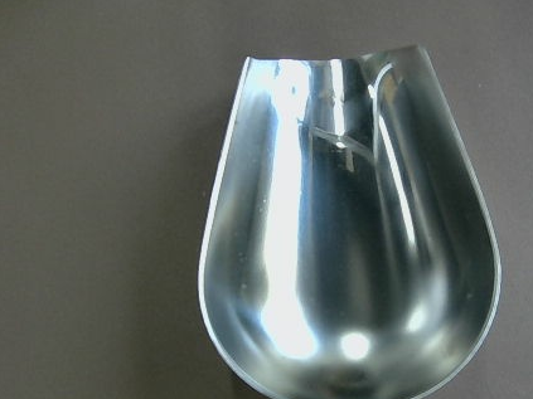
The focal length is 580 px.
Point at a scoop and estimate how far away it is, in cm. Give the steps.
Location: (350, 283)
Edge pixels: (205, 323), (495, 302)
Span in pixels = √((495 - 205)² + (323 - 302)²) = 291 px
Real span ≈ 9.6 cm
Depth = focal length × real span / span in pixels = 580 × 9.6 / 291 = 19.1 cm
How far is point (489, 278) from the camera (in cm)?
19.6
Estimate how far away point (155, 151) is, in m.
0.24
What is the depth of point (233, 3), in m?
0.25
